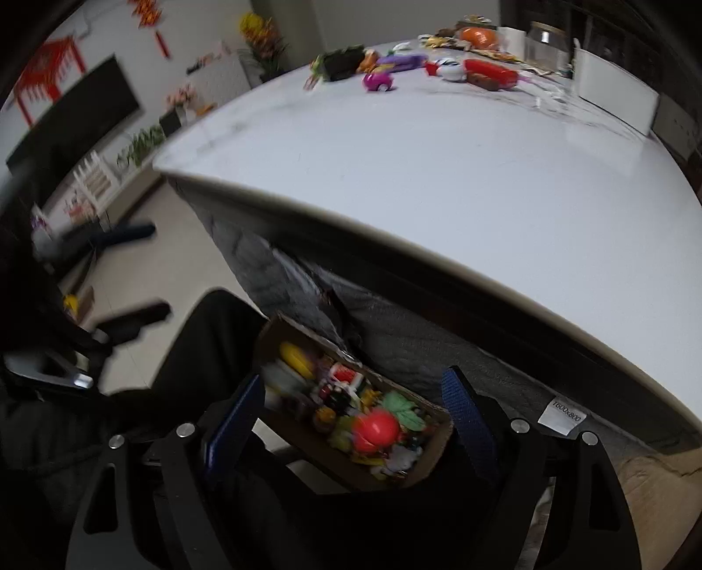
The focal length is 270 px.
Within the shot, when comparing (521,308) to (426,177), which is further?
(426,177)

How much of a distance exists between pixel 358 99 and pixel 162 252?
168.8cm

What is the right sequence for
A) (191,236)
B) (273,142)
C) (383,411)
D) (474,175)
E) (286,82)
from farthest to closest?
(191,236) > (383,411) > (286,82) > (273,142) > (474,175)

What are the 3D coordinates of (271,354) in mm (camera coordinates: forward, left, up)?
(555, 176, -108)

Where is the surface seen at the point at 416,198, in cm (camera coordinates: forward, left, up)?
(12.9, -3.3, 5.4)

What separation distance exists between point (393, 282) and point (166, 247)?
5.850 ft

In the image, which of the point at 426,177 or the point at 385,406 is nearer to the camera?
the point at 426,177

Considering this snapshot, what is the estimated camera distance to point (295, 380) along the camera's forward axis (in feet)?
2.160

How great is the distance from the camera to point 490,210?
11.8cm

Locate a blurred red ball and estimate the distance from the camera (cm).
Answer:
(378, 431), 53.6 cm

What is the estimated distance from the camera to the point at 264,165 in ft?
0.578

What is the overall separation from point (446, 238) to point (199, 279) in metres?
1.345

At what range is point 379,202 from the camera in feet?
0.433

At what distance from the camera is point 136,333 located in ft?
0.376

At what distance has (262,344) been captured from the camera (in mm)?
520

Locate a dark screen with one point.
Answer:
(74, 113)

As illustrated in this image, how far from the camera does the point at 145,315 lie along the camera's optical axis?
0.397ft

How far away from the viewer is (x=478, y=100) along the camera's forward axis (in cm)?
19.7

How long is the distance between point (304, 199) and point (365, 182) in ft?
0.119
